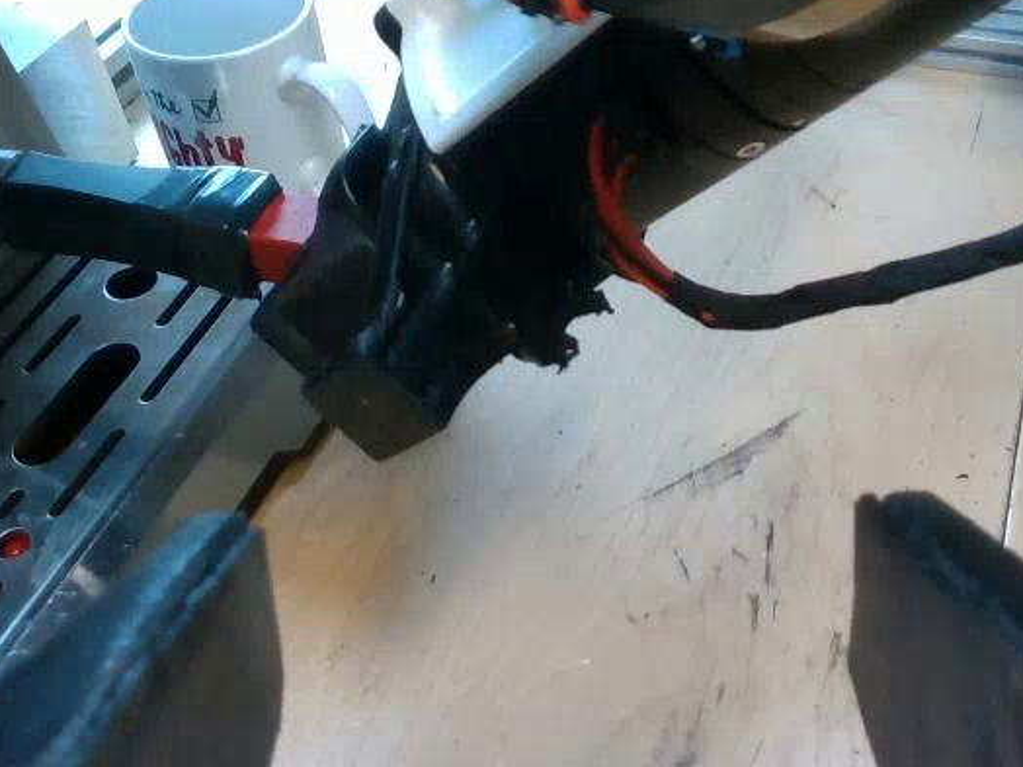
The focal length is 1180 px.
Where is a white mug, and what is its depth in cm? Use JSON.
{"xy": [223, 57], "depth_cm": 47.7}
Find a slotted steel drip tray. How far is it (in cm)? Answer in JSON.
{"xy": [8, 455], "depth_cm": 38.1}
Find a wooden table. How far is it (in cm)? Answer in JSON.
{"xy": [713, 475], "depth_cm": 42.8}
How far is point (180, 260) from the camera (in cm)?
30.3
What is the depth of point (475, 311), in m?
0.281
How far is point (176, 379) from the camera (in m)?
0.401
